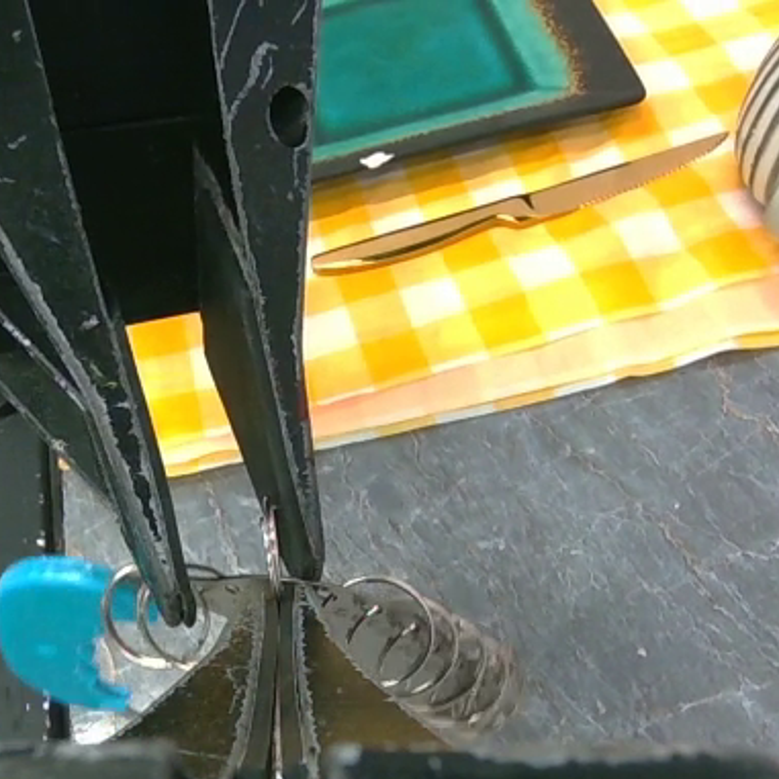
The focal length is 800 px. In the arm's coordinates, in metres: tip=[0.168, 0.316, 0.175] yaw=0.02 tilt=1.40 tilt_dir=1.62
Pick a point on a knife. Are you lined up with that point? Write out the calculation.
Knife: at (553, 203)
Spot straight below the gripper: (353, 775)
Gap right in the image ≈ 0.110 m
Gap up in the image ≈ 0.261 m
Image right, in the arm's axes = (cos(yaw), sin(yaw)) = (cos(0.02), sin(0.02)) = (1.000, 0.020)
Image up, in the arm's axes = (-sin(yaw), cos(yaw)) = (-0.020, 1.000)
Move = gap right × image right + gap up × image up = 0.110 × (1.000, 0.020) + 0.261 × (-0.020, 1.000) = (0.105, 0.263) m
Target = tip + move = (0.168, 0.316) + (0.105, 0.263) = (0.273, 0.579) m
Length of the move = √(0.105² + 0.263²) = 0.283 m
Lined up (within 0.02 m)? 0.283 ≥ 0.02, so no
